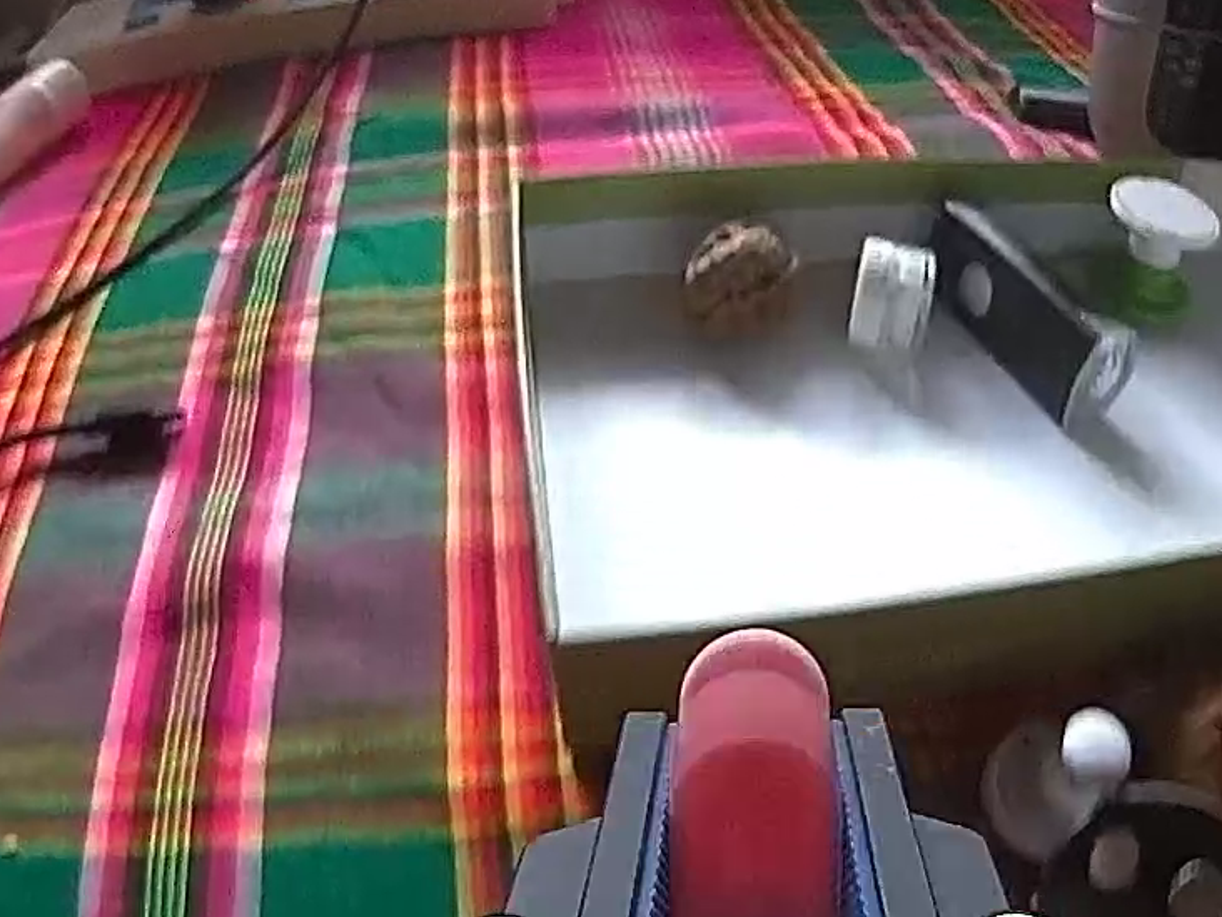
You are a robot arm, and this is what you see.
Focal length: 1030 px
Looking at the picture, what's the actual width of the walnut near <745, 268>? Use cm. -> ~2.7 centimetres
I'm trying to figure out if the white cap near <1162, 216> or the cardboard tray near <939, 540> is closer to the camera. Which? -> the cardboard tray
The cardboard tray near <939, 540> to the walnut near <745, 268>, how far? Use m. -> ~0.082 metres
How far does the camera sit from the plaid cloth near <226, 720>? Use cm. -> ~18.1 centimetres
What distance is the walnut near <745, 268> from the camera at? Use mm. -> ~250 millimetres
